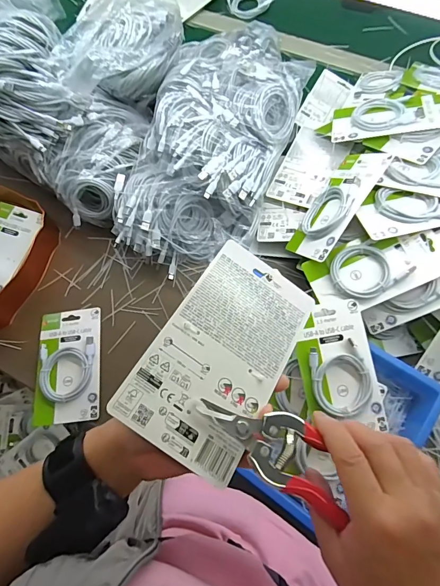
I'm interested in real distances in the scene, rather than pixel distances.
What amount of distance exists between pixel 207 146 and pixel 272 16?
1.805ft

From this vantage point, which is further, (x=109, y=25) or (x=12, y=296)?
(x=12, y=296)

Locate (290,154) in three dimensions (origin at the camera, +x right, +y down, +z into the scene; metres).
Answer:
(0.125, -0.247, 0.651)

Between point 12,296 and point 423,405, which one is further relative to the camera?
point 12,296

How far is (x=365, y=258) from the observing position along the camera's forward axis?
1.730ft

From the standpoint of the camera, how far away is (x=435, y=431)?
1.704 ft

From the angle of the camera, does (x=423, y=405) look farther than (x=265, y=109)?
No

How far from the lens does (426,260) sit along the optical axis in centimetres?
49.8

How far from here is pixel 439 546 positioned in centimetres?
21.1

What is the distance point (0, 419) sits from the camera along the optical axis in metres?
0.889

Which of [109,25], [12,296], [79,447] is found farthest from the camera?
[12,296]

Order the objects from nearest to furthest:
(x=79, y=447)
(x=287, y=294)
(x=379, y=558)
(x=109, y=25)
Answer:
1. (x=379, y=558)
2. (x=79, y=447)
3. (x=287, y=294)
4. (x=109, y=25)

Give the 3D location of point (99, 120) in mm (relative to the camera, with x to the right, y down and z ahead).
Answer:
(-211, -303, 640)

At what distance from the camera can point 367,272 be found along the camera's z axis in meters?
0.518

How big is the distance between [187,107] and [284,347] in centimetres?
44.5

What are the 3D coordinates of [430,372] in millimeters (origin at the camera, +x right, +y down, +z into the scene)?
(292, 111, 507)

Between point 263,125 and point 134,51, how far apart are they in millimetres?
228

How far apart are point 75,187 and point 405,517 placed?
0.599 metres

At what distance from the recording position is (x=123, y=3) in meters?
0.549

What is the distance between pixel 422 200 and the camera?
52.6cm

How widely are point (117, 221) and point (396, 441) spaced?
0.489 m

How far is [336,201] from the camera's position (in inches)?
21.71

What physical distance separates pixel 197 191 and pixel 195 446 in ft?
1.312
